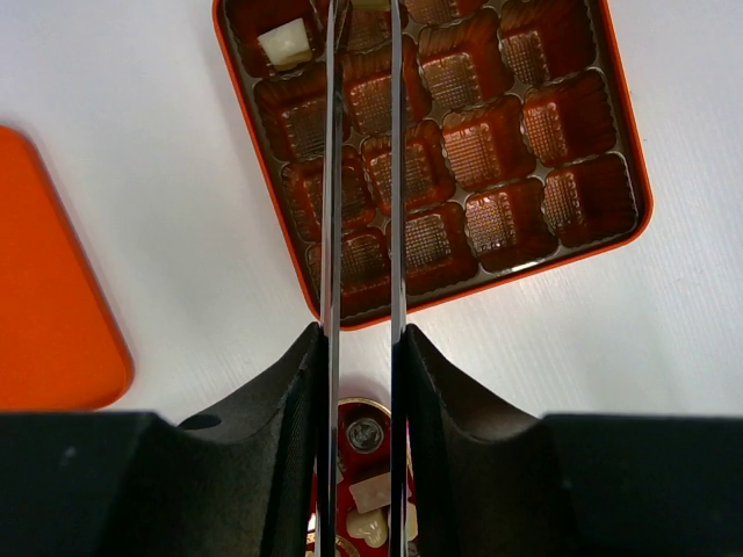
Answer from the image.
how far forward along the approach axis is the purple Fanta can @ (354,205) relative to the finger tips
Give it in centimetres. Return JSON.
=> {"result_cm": null}
